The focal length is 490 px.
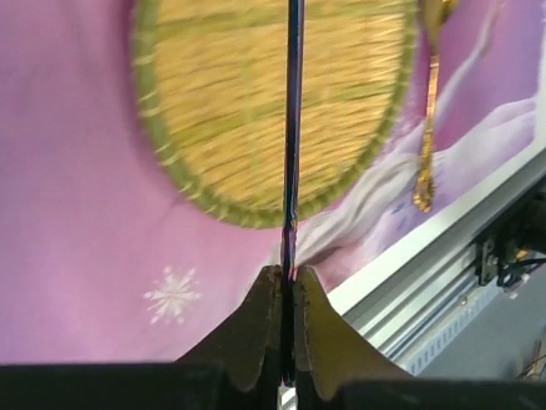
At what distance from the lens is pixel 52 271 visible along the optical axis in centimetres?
21.1

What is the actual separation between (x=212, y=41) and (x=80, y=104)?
0.207ft

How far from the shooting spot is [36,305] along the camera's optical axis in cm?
21.2

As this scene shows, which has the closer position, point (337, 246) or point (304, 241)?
point (304, 241)

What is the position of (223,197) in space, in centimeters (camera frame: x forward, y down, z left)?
(24.2, -0.4, 2.4)

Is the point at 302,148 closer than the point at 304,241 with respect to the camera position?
Yes

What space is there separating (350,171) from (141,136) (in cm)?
13.4

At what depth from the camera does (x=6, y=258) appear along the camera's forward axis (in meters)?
0.197

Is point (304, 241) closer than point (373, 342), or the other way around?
point (304, 241)

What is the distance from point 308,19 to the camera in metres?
0.250

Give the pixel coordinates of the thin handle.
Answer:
(294, 105)

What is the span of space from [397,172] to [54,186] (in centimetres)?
24.2

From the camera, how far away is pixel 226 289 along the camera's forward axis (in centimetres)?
28.5

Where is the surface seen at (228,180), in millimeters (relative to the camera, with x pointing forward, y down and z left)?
(245, -12, 22)

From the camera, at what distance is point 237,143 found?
0.806ft

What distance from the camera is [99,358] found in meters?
0.242

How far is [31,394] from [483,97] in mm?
428

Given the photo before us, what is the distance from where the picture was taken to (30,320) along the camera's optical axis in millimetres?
212
